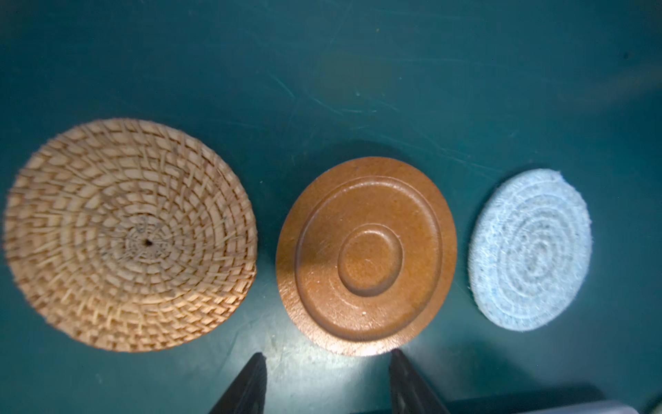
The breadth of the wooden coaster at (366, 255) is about 11.0 cm.
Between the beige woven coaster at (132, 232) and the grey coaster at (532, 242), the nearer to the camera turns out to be the beige woven coaster.
